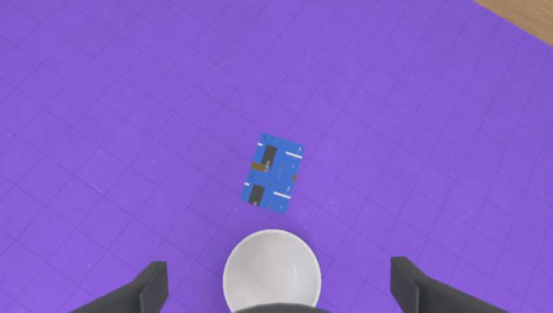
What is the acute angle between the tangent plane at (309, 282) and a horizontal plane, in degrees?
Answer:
48°
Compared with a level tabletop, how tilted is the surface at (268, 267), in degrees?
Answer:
0°
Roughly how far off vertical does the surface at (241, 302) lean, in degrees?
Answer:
46°
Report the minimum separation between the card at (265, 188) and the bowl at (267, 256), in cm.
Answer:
2.9 cm
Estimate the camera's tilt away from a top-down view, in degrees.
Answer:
19°
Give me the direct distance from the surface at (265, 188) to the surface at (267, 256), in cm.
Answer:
7.4 cm
